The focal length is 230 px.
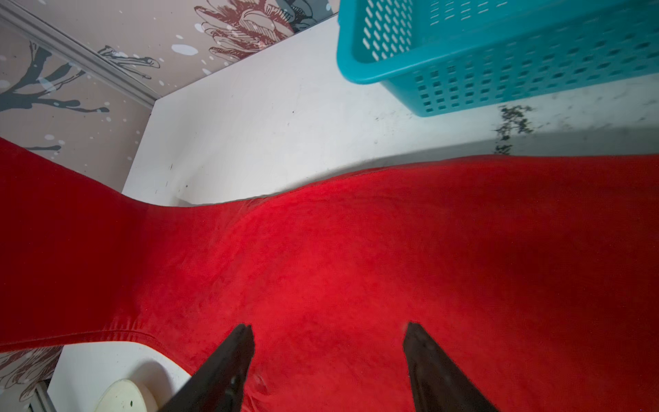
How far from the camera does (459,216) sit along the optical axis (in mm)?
162

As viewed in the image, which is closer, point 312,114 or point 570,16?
point 570,16

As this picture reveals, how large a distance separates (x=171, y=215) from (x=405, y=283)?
0.357 meters

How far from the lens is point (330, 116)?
12.04 inches

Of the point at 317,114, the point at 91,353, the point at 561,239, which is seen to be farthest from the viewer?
the point at 91,353

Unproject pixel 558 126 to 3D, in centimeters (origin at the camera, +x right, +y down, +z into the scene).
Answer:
(18.0, -5.6, 17.9)

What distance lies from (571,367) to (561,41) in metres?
0.166

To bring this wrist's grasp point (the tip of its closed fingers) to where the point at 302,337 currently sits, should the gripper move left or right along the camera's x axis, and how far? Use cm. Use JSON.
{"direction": "left", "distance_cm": 2.2}

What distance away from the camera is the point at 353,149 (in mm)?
272

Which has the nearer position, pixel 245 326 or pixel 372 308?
pixel 245 326

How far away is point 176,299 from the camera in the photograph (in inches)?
12.67

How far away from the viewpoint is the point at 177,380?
0.312 m

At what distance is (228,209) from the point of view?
0.330 meters

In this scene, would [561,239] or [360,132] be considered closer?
[561,239]

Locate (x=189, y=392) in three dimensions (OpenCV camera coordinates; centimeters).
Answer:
(-3.6, 4.7, 6.0)

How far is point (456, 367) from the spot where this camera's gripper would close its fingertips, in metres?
0.047

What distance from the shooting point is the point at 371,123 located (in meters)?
0.270

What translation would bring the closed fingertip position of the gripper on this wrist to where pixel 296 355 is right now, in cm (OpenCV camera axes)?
(-2.8, 8.0, 11.7)

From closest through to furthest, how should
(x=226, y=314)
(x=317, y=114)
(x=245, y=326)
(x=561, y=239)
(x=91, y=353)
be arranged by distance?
(x=245, y=326) → (x=561, y=239) → (x=226, y=314) → (x=317, y=114) → (x=91, y=353)

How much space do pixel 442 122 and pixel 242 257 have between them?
0.261 metres

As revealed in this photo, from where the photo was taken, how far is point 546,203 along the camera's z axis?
14.0 centimetres

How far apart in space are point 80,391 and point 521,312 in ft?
2.329

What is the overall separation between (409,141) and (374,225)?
0.103m

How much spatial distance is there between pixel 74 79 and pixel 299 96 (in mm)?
661

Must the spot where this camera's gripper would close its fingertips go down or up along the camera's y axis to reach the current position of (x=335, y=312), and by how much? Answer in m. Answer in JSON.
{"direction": "down", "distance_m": 0.039}

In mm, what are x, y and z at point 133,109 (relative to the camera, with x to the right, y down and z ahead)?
(-581, -262, 689)

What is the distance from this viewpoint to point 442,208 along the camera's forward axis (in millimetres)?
168
